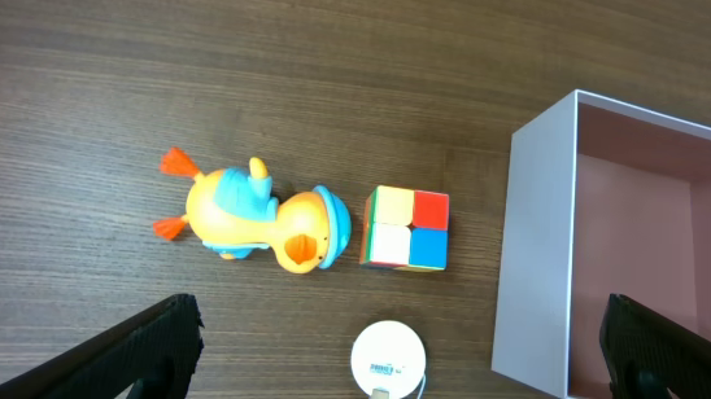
If a box is put right beside the colour cube at (406, 213) on its left-hand side in the picture, is it horizontally closer to the glossy yellow-and-blue toy than the colour cube at (406, 213) is?
Yes
Which direction, right or left, must x grow across the image so that the colour cube at (406, 213) gets a larger x than the glossy yellow-and-blue toy?
Right
